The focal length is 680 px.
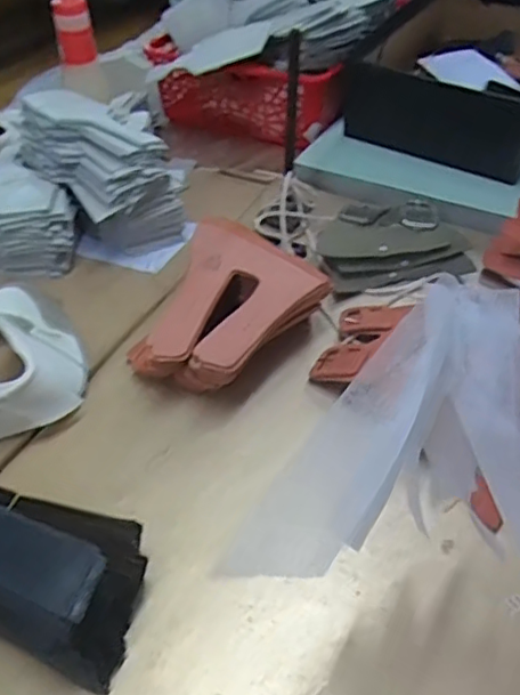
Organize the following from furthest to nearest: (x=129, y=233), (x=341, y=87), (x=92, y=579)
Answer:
(x=341, y=87), (x=129, y=233), (x=92, y=579)

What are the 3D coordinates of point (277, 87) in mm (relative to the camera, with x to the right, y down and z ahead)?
(23, -337, 872)

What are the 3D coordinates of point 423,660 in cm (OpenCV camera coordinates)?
(10.8, 20.5, 45.2)

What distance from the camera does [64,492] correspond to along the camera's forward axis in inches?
21.58

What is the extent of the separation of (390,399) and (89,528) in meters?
0.235

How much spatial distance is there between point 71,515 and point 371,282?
0.388 metres

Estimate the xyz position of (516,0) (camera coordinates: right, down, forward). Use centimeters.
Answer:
(37.4, -50.6, 97.0)

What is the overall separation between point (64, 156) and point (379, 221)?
35.1 cm

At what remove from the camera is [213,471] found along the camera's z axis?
0.564 meters

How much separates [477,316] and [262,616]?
0.262 metres

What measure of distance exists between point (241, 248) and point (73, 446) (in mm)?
242

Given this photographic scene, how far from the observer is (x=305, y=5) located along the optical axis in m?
0.942

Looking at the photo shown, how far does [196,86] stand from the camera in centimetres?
94.5

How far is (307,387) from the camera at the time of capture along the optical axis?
0.627m

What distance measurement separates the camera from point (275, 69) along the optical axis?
85.8 centimetres

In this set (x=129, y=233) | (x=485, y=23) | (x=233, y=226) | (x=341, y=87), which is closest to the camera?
(x=233, y=226)

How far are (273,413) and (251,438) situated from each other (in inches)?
1.34

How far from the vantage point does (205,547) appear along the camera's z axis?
0.510 m

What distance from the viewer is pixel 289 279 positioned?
25.74 inches

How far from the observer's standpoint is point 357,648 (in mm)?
456

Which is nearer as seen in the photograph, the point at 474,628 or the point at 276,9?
the point at 474,628

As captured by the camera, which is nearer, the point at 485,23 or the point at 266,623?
the point at 266,623

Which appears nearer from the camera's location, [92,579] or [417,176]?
[92,579]
